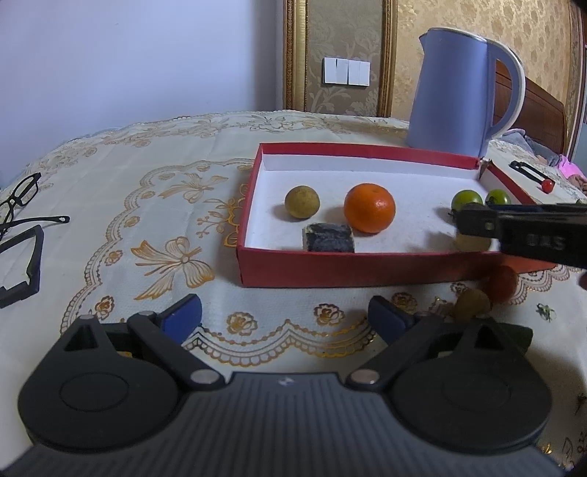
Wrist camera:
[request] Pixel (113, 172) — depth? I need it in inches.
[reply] Around 12.9 inches.
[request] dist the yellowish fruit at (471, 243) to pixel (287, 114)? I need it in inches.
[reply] Around 19.1 inches.
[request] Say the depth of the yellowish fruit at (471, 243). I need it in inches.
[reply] Around 7.2 inches.
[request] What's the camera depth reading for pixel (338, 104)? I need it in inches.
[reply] Around 32.7 inches.
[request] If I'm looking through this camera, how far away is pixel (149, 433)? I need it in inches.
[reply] Around 1.5 inches.
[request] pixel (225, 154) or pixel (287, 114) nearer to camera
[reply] Pixel (225, 154).
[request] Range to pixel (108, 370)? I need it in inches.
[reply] Around 2.1 inches.
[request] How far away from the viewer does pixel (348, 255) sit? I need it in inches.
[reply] Around 5.9 inches.
